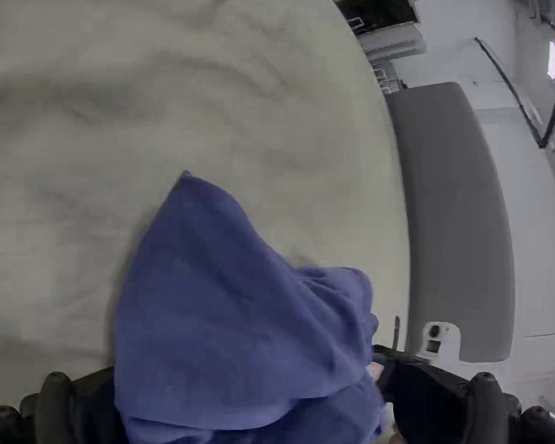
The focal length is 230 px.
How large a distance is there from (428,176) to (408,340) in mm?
755

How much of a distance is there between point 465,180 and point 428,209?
241mm

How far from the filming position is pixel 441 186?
35.79 inches

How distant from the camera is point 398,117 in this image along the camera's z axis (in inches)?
45.07

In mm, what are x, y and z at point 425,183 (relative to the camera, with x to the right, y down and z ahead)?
(698, -202, 962)

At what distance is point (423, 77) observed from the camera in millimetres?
5705

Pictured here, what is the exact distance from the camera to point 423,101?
3.518ft

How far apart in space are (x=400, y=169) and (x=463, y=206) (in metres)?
0.36

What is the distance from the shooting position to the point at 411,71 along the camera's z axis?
565.0cm

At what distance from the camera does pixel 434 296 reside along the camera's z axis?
789mm

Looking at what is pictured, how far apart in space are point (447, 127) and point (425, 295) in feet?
2.84

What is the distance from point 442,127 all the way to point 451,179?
1.032 ft

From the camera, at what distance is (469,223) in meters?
0.78

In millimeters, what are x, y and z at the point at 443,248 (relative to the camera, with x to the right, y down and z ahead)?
(711, 88, 829)

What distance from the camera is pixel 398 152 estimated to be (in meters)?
1.09

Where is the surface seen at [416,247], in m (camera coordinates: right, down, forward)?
(0.612, 0.092, 0.902)

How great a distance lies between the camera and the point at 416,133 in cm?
105.7

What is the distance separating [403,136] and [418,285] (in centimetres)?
77.4
